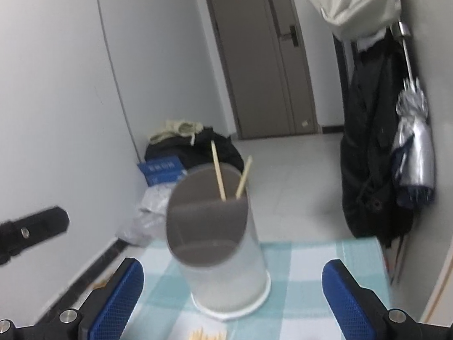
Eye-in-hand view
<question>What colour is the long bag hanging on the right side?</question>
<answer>The long bag hanging on the right is black.</answer>
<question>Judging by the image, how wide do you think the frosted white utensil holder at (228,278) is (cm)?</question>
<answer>10.3</answer>
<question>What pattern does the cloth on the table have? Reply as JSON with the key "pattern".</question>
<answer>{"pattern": "checked"}</answer>
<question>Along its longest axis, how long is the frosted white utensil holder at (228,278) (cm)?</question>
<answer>20.5</answer>
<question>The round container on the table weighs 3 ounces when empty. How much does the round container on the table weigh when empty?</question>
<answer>3 ounces</answer>
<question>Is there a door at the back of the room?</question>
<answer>Yes, there is a closed door at the back of the room.</answer>
